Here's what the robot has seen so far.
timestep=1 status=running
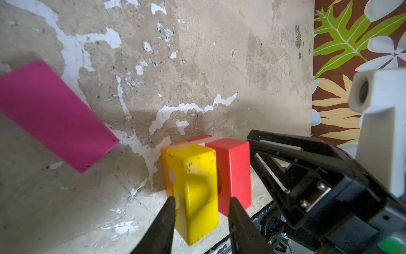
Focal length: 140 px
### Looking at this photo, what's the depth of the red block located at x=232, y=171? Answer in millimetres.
120

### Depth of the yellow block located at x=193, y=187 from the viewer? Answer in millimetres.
97

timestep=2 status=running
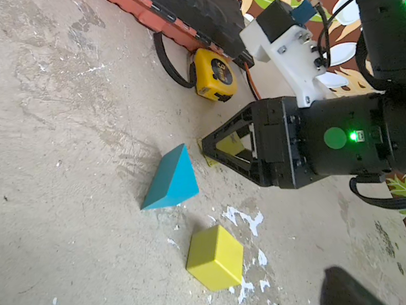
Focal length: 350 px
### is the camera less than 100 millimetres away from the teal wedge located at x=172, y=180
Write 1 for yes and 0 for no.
0

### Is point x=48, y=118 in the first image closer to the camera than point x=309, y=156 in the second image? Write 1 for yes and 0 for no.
1

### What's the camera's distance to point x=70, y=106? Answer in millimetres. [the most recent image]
254

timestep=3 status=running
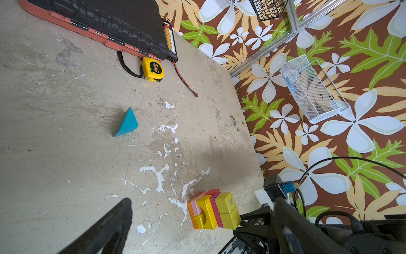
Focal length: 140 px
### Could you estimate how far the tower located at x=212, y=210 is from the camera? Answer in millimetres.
315

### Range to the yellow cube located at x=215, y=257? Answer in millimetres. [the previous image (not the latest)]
270

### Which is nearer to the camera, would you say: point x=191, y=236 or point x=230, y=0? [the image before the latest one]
point x=191, y=236

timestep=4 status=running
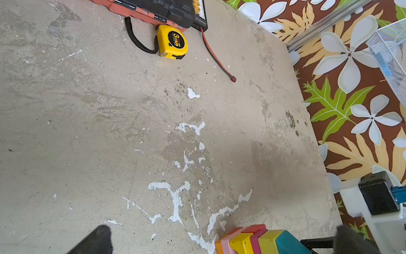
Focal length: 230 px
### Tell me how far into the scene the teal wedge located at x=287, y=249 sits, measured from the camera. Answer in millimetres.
298

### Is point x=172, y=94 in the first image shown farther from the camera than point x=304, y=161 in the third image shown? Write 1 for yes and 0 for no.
0

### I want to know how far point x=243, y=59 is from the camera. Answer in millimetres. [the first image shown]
225

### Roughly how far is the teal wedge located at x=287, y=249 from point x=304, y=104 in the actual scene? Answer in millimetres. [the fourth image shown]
618

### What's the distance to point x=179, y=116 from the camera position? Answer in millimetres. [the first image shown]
153

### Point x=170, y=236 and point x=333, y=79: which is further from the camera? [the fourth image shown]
point x=333, y=79

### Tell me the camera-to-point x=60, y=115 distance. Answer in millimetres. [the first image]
85

